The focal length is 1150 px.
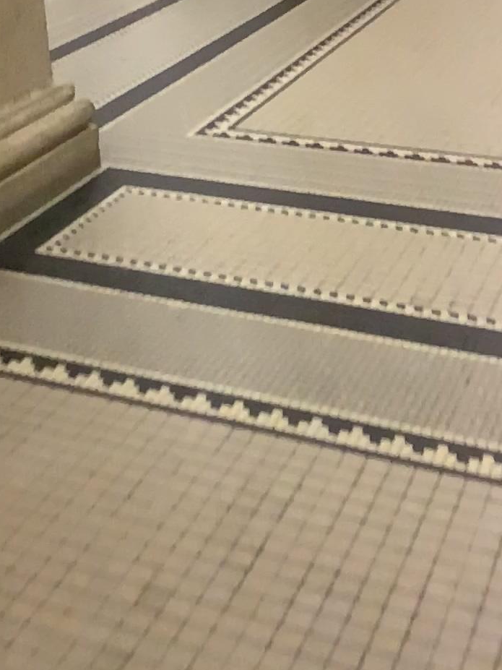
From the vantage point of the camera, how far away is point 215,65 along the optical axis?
14.4 ft

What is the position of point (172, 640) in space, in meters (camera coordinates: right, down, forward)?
(-0.11, 0.44, 1.73)

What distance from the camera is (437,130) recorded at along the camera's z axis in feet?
12.1

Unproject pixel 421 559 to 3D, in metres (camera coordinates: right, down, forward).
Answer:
(0.27, 0.35, 1.87)

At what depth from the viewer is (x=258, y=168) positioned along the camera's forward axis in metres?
3.44

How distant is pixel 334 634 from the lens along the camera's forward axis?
173 centimetres

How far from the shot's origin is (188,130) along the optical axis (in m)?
3.75

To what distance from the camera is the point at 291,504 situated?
200cm

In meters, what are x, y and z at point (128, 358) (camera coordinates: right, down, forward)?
(-0.26, 0.05, 2.46)

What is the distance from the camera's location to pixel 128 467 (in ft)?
6.92

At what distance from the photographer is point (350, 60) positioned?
4.41m

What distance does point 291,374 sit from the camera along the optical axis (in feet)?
7.80
